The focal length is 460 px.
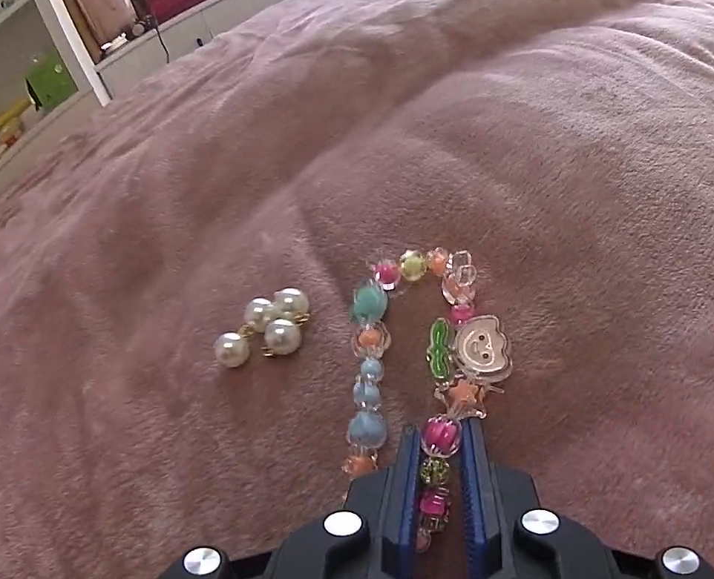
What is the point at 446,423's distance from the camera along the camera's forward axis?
11.6cm

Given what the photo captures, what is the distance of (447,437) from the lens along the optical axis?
0.114m

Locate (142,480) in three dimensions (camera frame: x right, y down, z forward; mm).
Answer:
(-80, 65, 140)

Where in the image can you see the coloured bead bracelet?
(369, 308)

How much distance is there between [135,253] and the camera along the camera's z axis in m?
0.217

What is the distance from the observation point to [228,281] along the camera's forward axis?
18.3cm

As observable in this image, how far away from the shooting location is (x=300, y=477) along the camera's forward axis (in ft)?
0.413

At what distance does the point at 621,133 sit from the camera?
16.0cm

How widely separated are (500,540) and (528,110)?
178 mm

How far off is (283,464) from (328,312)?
5.2 cm

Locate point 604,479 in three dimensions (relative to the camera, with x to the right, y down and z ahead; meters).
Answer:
(0.062, 0.049, 0.096)

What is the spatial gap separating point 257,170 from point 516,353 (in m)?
0.166

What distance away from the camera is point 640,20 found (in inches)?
9.20

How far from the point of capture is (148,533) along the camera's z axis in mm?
128

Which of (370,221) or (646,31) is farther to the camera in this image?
(646,31)

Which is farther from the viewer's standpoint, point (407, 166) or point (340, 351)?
point (407, 166)

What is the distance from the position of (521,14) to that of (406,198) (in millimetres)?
204

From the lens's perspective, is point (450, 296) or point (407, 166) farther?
point (407, 166)
